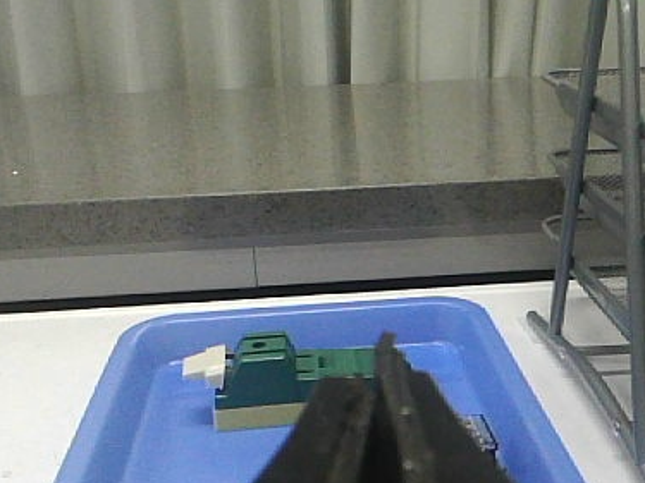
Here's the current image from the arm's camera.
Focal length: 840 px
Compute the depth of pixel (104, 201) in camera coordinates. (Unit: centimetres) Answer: Its depth is about 70.8 cm.
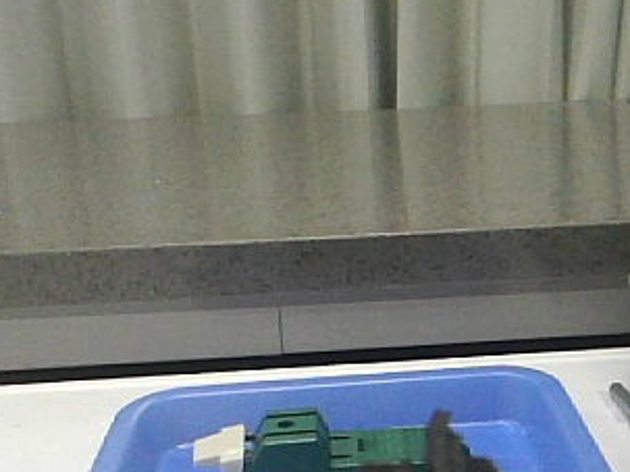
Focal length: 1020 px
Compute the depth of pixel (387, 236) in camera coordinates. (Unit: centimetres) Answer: Its depth is about 71.0 cm.
